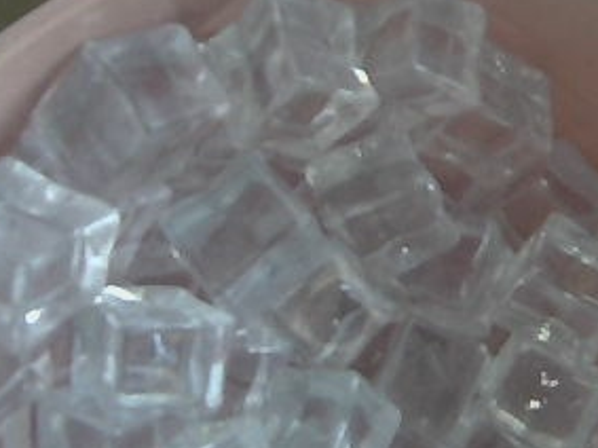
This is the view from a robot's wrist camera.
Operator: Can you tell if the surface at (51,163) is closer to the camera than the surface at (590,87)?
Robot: yep
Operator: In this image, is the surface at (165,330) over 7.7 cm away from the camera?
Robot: yep
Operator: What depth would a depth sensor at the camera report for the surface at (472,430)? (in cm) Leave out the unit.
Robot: 21.8
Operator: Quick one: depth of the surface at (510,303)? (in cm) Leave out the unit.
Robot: 21.4
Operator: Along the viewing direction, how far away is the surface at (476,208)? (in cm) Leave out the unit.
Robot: 21.3
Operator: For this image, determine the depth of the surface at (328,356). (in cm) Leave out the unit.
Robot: 21.2
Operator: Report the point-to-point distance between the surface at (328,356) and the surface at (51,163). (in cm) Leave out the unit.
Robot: 7.2
